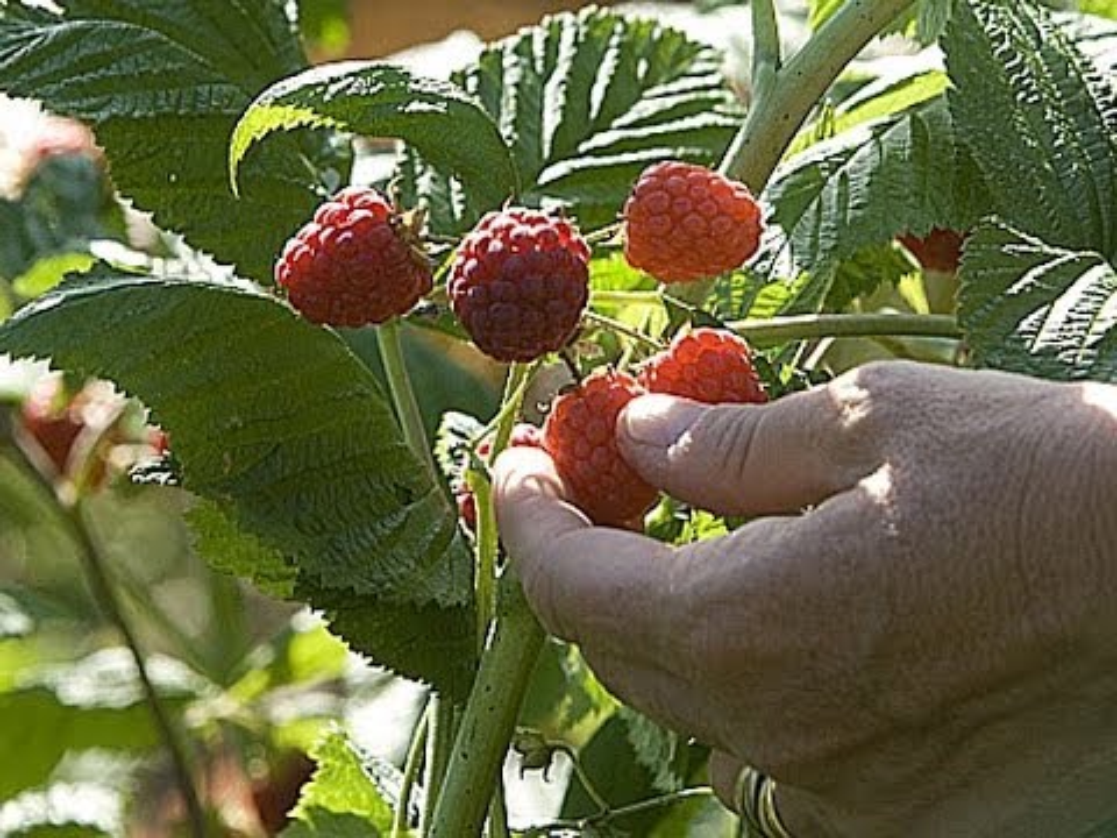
If I'm looking through this camera, how far away is the green stem seen at 487,499?
[a] 10.6 cm
[b] 22.8 cm
[c] 49.1 cm
[d] 105.9 cm

[c] 49.1 cm

Figure out whether the serrated leaf seen at 387,117 or the green leaf seen at 587,115 is nearer the camera.
[a] the serrated leaf
[b] the green leaf

[a] the serrated leaf

What is the depth value of the leaf stem seen at 845,327?
[a] 51.7 cm
[b] 26.7 cm
[c] 13.8 cm
[d] 100.1 cm

[a] 51.7 cm

